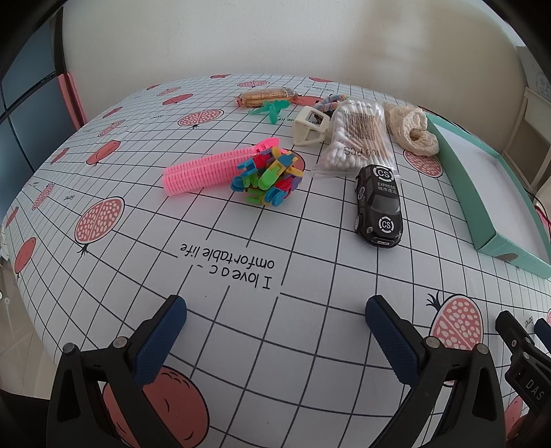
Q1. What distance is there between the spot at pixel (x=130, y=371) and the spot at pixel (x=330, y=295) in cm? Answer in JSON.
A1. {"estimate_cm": 10.1}

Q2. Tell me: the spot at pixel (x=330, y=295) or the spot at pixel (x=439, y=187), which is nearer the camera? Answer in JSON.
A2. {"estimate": "spot at pixel (x=330, y=295)"}

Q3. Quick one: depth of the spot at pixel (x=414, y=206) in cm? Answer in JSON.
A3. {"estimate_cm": 14.9}

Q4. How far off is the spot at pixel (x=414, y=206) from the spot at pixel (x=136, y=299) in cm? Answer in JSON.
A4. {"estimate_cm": 21.8}

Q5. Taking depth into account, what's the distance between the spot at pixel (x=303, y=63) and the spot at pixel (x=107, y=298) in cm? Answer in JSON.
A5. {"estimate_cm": 61.1}

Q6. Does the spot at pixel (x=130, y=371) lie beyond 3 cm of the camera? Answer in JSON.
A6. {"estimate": true}

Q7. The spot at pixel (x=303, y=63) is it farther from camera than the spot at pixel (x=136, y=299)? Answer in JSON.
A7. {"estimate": true}

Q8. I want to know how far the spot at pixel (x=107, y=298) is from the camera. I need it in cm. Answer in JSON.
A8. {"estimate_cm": 10.2}

